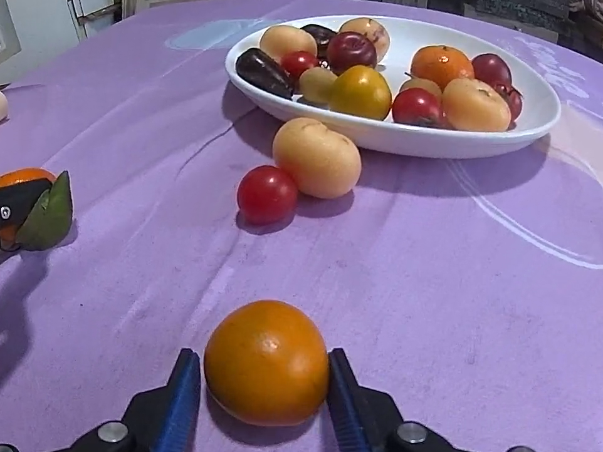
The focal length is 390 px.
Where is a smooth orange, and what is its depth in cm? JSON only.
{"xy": [267, 364], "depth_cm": 10.5}
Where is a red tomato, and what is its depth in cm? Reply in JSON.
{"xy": [267, 195], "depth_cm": 17.1}
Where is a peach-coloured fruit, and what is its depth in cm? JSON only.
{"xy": [317, 157], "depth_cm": 16.7}
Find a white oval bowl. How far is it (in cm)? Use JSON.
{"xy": [455, 144], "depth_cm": 17.0}
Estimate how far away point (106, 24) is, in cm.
131.3
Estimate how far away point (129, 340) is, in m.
0.148
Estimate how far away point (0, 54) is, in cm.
101.0
